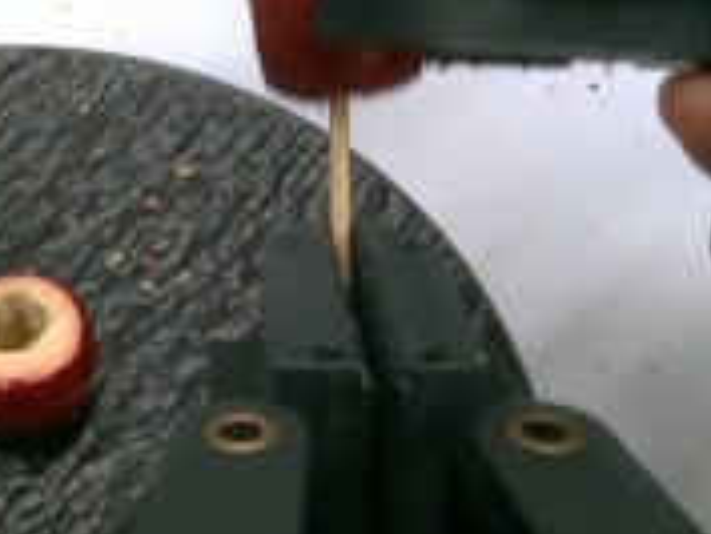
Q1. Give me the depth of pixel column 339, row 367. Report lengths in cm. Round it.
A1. 8 cm

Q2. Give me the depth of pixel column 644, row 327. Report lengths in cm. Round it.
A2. 23 cm

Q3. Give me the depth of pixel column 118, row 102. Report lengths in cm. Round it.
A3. 21 cm

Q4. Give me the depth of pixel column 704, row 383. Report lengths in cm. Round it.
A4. 22 cm

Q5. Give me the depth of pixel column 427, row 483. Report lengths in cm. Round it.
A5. 8 cm

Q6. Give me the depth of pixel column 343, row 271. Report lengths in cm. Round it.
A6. 10 cm

